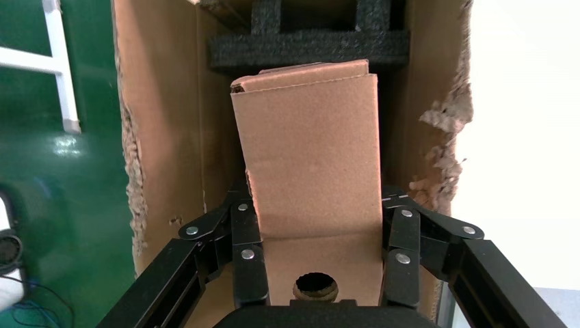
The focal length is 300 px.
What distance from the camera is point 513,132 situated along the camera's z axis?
0.427 m

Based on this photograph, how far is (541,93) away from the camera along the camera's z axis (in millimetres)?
408

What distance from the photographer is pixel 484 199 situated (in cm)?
45.8

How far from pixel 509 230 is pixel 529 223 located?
0.095ft

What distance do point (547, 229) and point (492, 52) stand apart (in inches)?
11.06

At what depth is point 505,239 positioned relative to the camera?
46.7cm

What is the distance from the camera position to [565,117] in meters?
0.410

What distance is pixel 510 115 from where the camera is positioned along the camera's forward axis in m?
0.421

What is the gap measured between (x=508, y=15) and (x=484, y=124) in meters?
0.144

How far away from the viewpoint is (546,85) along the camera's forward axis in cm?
40.4

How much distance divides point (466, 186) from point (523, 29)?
22.8 centimetres

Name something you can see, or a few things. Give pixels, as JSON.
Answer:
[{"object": "large box", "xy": [165, 136]}]

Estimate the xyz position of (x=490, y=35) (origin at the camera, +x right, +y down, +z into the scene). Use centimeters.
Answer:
(27.3, -18.1, 40.2)

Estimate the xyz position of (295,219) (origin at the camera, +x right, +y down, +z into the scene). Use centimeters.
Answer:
(0.2, 2.1, 12.4)

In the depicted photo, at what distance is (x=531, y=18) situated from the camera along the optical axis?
1.273ft
